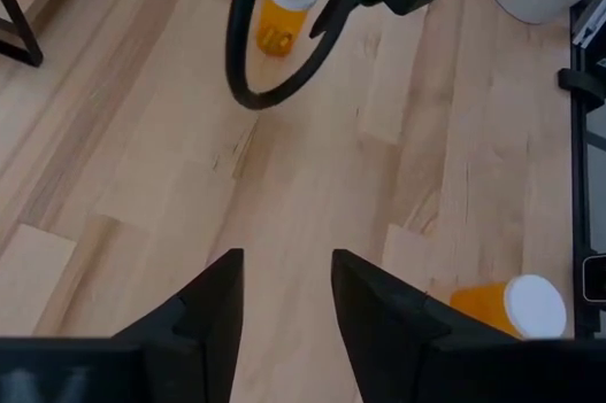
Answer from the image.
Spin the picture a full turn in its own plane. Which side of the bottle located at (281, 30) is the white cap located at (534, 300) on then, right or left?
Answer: right
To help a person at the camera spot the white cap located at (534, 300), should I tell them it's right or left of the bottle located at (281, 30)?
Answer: right
